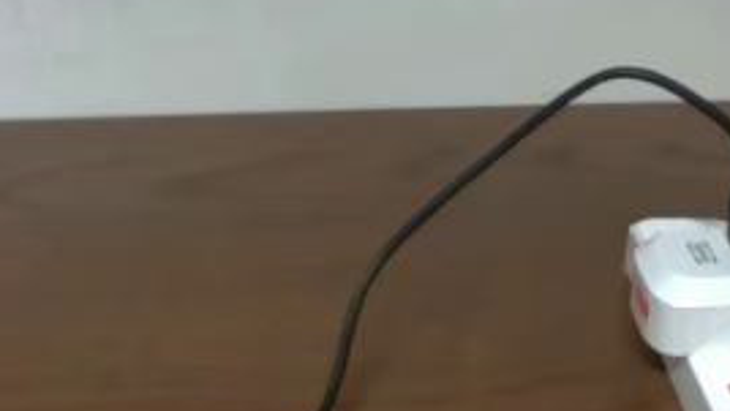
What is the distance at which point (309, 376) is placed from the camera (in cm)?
38.0

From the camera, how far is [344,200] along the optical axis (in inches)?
20.37

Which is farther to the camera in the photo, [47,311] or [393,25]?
[393,25]

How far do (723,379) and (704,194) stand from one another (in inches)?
8.02

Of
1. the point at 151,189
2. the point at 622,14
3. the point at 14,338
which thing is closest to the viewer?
the point at 14,338

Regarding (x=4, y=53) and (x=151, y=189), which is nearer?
(x=151, y=189)

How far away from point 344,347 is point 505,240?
12.3 centimetres

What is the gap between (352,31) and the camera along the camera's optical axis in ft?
1.987

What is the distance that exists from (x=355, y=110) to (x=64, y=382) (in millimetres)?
305

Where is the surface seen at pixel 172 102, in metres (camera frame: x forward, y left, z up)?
(0.633, 0.129, 0.071)

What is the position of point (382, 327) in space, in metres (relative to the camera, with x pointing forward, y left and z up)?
(0.406, -0.009, -0.056)

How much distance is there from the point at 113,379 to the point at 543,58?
0.364 m

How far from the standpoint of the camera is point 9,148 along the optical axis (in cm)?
60.1

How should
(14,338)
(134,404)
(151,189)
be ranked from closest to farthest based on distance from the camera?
(134,404) < (14,338) < (151,189)

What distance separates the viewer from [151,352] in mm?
404

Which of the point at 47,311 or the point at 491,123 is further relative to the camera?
the point at 491,123

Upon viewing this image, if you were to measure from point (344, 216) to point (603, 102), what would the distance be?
0.766 ft

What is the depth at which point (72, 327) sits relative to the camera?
0.423m

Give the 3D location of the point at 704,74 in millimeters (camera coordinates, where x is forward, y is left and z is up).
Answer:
(612, -244, 95)

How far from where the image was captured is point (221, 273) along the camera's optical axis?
0.457 meters

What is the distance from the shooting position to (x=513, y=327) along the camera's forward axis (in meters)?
0.400

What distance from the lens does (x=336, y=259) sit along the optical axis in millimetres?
461

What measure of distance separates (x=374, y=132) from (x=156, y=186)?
0.472ft
